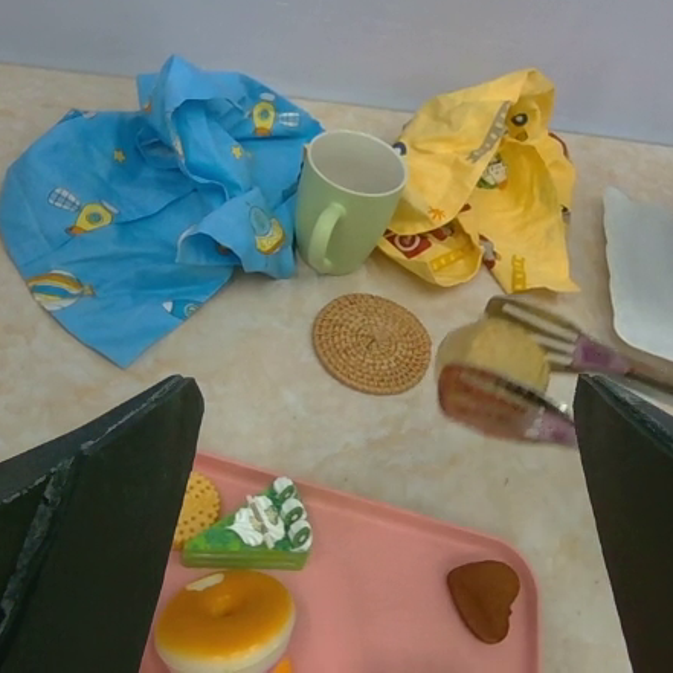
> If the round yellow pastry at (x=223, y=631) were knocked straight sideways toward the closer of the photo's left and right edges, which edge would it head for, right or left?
left
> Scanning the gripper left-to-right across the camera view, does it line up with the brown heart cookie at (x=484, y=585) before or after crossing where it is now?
after
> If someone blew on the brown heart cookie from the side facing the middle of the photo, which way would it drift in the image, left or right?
right
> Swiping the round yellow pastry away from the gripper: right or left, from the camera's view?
left
